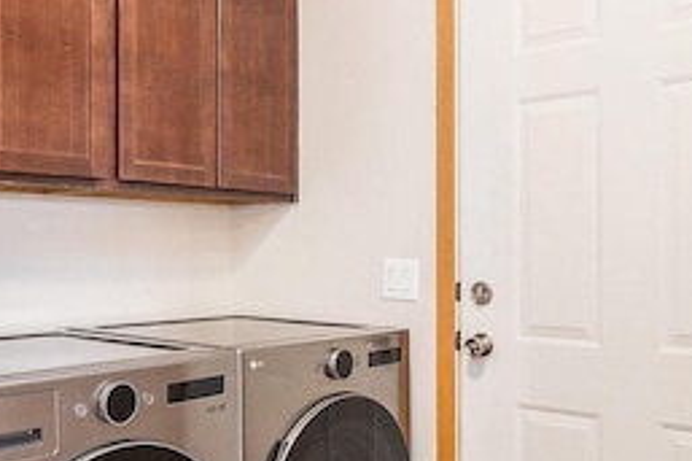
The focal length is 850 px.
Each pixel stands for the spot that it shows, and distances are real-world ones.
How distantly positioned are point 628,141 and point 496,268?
1.53ft

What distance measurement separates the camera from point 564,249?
90.0 inches

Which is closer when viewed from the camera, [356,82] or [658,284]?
[658,284]

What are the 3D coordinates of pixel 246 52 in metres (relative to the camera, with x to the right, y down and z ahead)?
(-0.31, -0.53, 2.58)

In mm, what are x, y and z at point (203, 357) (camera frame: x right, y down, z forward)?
(-311, 274, 1802)

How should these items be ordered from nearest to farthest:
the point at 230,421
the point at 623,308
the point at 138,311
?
the point at 230,421 < the point at 623,308 < the point at 138,311

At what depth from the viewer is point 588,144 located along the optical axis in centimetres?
226

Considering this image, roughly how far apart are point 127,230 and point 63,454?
122 centimetres

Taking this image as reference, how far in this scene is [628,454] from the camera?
2.17m

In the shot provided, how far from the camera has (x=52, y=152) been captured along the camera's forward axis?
200 cm

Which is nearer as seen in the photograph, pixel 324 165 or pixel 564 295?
pixel 564 295

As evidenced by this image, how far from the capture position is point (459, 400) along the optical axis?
2.44 meters

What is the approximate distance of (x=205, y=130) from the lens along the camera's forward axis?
7.94ft

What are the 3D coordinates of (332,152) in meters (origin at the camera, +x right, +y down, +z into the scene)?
(-0.05, -0.24, 2.71)

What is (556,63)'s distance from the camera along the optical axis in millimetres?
2317

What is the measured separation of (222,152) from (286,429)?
0.87m

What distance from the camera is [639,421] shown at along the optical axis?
216 cm

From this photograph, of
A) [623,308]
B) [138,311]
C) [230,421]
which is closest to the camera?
[230,421]

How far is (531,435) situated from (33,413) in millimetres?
1376

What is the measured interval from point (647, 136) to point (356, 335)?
2.86 feet

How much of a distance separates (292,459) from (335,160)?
103 centimetres

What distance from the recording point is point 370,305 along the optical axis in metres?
2.60

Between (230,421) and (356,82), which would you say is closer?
(230,421)
